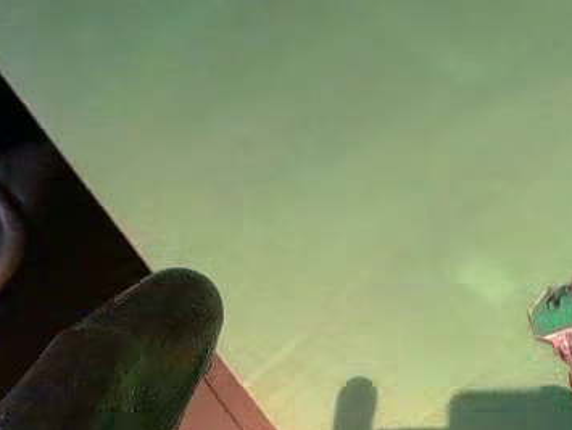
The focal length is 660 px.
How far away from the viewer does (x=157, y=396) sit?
8.0cm

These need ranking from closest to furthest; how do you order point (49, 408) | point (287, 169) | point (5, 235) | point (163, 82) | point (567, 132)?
1. point (49, 408)
2. point (567, 132)
3. point (287, 169)
4. point (163, 82)
5. point (5, 235)

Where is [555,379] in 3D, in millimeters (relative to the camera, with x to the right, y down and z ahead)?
(93, 57, 213)

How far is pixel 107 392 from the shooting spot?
0.068m

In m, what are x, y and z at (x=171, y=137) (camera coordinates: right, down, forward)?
(-0.059, -0.040, 0.352)

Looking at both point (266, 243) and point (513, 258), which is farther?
point (266, 243)

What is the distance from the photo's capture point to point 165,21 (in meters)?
0.421

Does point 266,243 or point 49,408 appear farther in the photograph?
point 266,243

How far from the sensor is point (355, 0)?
14.73 inches

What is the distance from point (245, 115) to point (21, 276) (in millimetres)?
447

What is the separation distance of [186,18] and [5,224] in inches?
15.57

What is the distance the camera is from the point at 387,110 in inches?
12.38

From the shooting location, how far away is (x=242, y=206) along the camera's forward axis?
30.7cm

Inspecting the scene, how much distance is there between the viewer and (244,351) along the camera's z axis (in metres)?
0.260

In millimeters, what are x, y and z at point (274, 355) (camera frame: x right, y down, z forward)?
(-4, 56, 255)

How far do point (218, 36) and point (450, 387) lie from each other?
257mm

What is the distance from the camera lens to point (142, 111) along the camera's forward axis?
1.220ft

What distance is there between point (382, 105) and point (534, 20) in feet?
0.290

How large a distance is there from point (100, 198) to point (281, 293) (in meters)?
0.120

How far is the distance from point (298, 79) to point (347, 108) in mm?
39

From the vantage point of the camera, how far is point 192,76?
1.242ft

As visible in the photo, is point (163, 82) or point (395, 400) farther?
point (163, 82)

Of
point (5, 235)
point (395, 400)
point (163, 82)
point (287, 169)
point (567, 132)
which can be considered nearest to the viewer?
point (395, 400)
